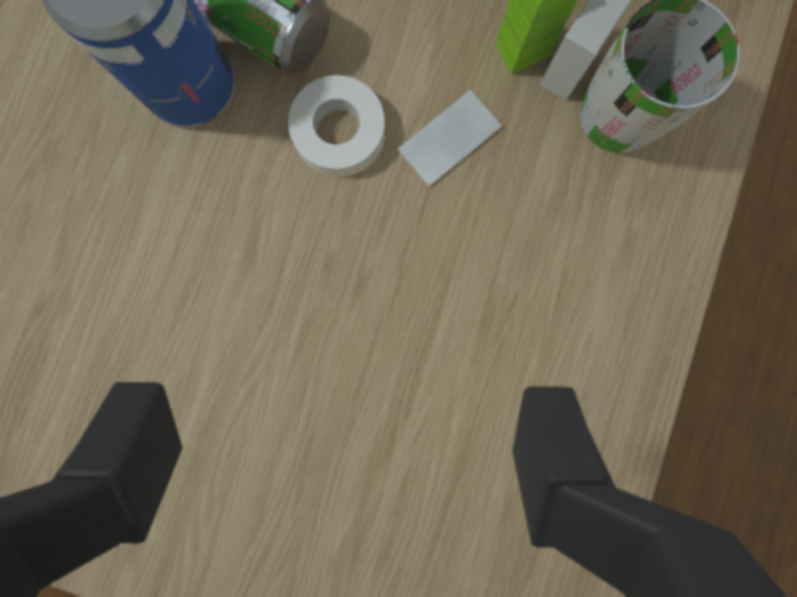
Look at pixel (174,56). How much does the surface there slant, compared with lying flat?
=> 90 deg
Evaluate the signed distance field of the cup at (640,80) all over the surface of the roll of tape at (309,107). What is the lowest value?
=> 13.5 cm
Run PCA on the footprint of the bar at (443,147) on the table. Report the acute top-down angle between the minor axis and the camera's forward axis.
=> 40 deg
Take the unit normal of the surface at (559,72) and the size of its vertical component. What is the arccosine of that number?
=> 90 deg
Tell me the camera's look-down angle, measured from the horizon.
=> 85 deg
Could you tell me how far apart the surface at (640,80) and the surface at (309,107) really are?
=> 23.0 cm
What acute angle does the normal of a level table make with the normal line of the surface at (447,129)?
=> 0 deg
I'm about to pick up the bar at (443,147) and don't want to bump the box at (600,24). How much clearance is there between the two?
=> 4.1 cm
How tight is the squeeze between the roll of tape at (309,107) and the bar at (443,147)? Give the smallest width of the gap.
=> 1.1 cm
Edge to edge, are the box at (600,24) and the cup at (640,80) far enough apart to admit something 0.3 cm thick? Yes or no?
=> Yes
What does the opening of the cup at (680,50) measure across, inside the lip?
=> 6.2 cm
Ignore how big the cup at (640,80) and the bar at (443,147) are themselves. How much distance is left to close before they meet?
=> 5.5 cm
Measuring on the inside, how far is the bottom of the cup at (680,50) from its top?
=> 8.2 cm
